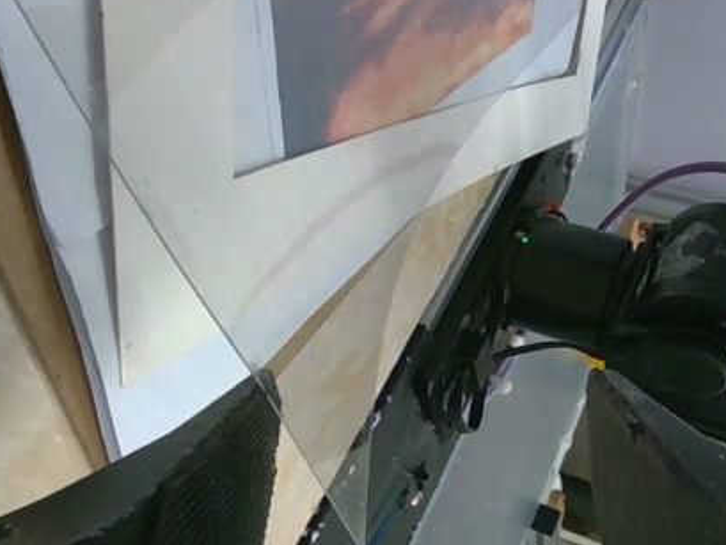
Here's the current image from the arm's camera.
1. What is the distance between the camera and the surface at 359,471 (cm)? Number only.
32.4
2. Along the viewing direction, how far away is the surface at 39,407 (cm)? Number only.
15.9
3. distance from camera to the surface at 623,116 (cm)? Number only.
63.2
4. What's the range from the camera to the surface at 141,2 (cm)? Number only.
14.9
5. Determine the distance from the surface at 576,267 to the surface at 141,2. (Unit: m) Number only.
0.278
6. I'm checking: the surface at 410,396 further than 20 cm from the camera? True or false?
True
